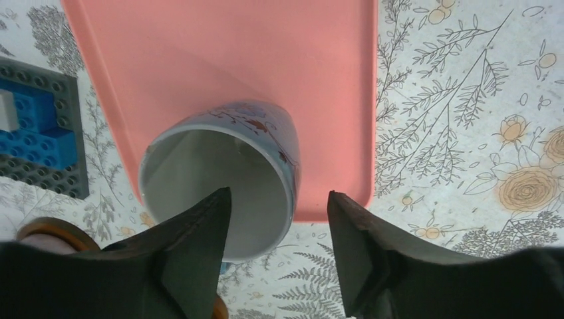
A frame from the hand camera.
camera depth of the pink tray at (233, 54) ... 21.2 cm
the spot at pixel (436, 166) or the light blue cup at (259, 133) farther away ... the spot at pixel (436, 166)
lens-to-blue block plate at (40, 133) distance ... 24.4 cm
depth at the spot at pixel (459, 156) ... 21.9 cm
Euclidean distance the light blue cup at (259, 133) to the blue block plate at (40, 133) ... 22.9 cm
